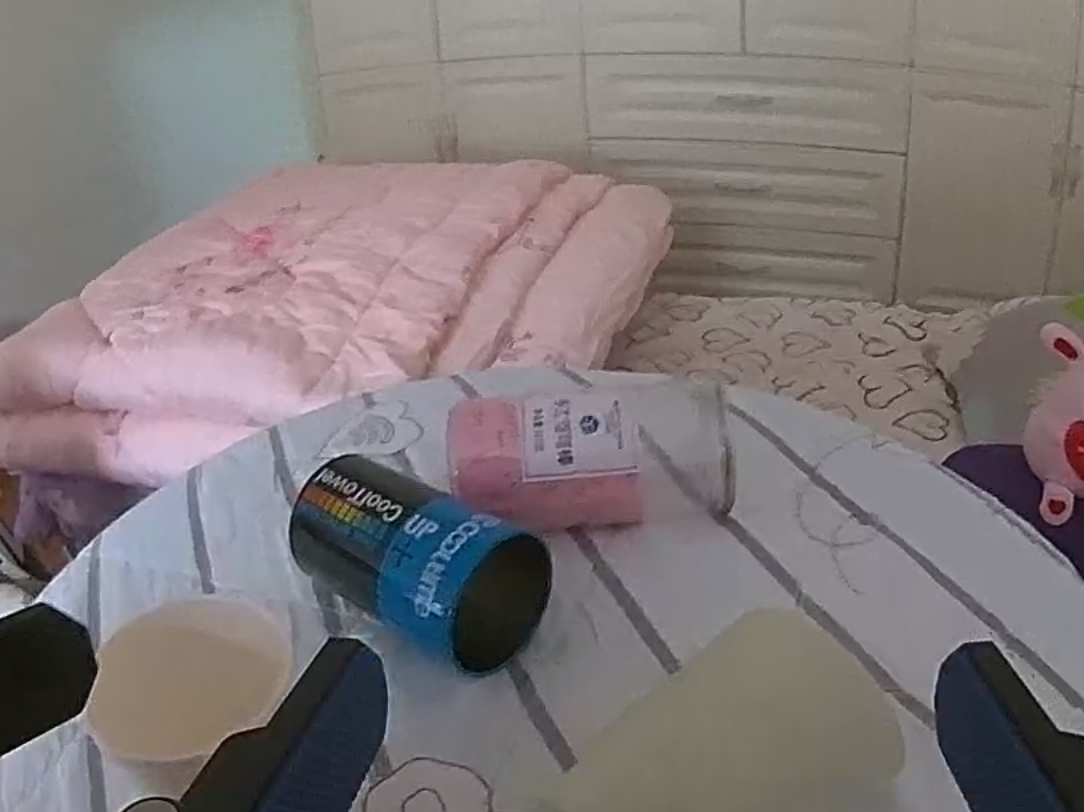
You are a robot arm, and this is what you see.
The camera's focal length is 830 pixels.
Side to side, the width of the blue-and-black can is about 5.7cm.
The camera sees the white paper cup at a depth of 21.3cm.
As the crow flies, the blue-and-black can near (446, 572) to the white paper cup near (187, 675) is 11.1cm.
